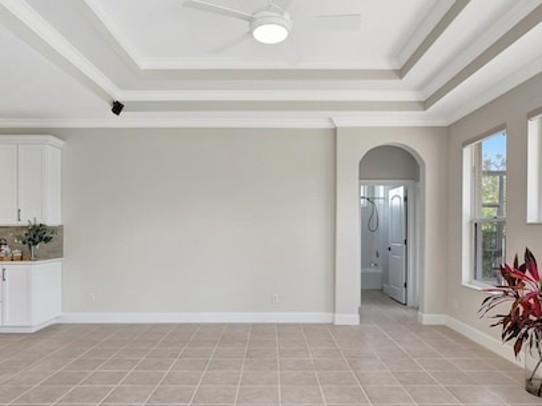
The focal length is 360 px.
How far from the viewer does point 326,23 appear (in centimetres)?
276

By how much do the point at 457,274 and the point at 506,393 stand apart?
6.57ft

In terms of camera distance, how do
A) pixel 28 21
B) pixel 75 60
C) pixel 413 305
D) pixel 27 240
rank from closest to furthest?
pixel 28 21 < pixel 75 60 < pixel 27 240 < pixel 413 305

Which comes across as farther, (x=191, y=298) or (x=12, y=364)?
(x=191, y=298)

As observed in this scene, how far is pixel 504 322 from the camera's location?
2.71 m

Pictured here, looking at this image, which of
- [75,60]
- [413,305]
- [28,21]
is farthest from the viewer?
[413,305]

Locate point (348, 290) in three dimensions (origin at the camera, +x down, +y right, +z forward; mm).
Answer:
(1203, 1045, 4810)

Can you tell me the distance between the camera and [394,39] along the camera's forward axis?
3.66 metres

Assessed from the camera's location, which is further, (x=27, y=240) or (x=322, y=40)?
(x=27, y=240)

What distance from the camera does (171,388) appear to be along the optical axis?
287 centimetres

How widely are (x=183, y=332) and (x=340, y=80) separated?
3.61 metres

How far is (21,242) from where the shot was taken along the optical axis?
4.81m

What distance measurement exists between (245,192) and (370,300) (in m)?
3.30

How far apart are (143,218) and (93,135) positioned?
1330 mm

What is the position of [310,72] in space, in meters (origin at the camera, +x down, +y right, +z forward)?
(-1.47, 0.46, 4.26)

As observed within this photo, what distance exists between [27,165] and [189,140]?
209 cm

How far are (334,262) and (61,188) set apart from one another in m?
3.87

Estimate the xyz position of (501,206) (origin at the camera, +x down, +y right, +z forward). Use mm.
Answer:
(58, 2573, 4028)

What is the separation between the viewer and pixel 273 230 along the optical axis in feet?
16.4

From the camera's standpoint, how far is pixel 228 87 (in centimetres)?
447

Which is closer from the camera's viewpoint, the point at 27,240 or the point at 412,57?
the point at 412,57

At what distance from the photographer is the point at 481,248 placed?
4.38 meters

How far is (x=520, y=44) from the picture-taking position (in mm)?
2982
